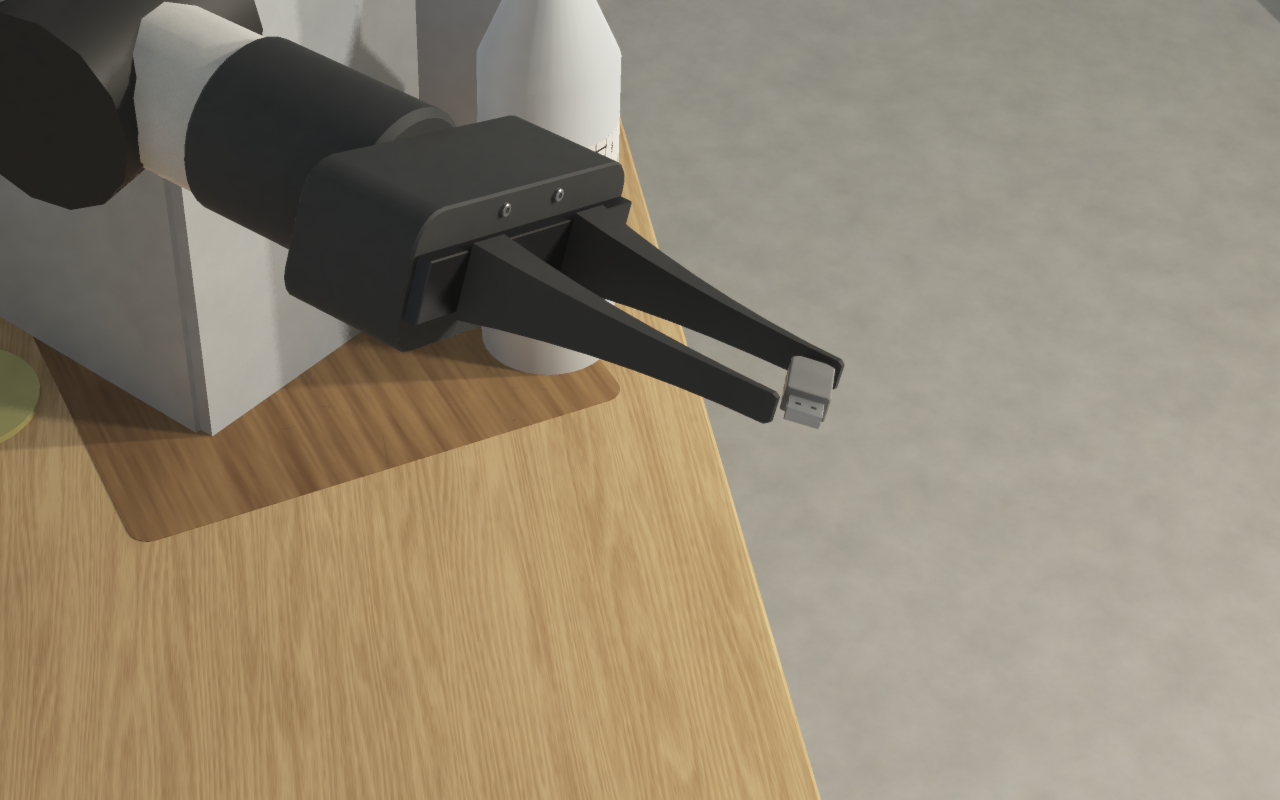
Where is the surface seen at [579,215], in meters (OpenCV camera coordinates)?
(-0.022, -0.066, 0.811)

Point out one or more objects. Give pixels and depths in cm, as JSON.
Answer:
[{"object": "plug", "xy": [807, 391], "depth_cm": 74.2}]

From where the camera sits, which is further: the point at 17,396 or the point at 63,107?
the point at 17,396

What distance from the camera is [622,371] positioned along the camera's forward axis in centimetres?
128.1

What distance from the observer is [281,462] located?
121.4 centimetres

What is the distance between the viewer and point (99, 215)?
1.18 meters

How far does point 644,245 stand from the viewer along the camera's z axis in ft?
2.66

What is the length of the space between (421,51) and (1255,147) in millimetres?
1935

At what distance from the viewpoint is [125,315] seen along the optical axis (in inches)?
47.74

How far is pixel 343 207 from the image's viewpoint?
0.75 metres

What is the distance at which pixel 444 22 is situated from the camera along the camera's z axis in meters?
1.39

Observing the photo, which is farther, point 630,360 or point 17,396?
point 17,396

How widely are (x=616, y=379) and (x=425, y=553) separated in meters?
0.17

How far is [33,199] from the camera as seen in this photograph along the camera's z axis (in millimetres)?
1210

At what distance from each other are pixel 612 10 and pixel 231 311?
2.18 m

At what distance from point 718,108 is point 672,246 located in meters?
0.33

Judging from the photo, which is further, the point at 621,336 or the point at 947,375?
the point at 947,375

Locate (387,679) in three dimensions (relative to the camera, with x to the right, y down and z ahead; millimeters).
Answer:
(-123, 136, 1097)
